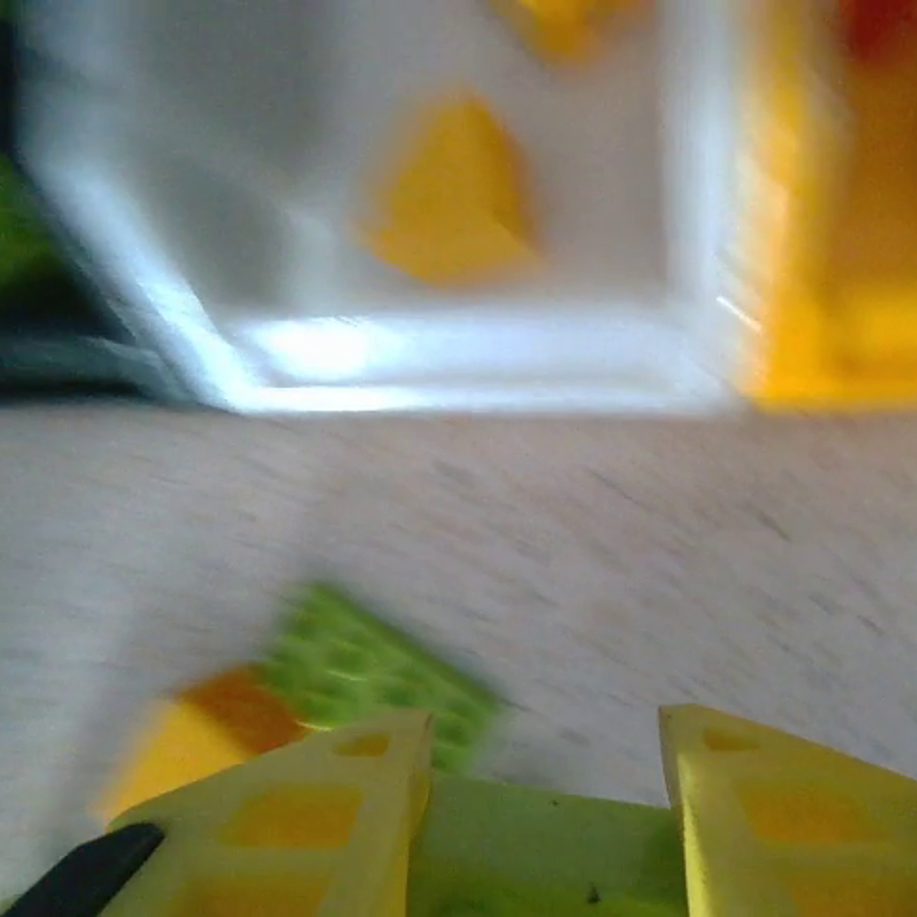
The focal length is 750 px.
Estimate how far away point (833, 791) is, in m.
0.069
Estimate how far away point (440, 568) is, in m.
0.201
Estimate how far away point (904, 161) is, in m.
0.168
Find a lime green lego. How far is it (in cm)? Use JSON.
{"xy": [533, 854], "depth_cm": 7.6}
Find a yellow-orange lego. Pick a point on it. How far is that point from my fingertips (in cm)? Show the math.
Where the fingertips would meet: pixel (547, 743), depth: about 9.3 cm
Yellow-orange lego: pixel (451, 191), depth: about 16.2 cm
Ahead = object depth - fingertip depth = 16.2 - 9.3 = 6.9 cm
Right of the fingertips: about -2.0 cm
Down from the fingertips: about -9.4 cm
Distance = sqrt(ahead^2 + right^2 + down^2) = sqrt(6.9^2 + (-2.0)^2 + (-9.4)^2) = 11.8 cm
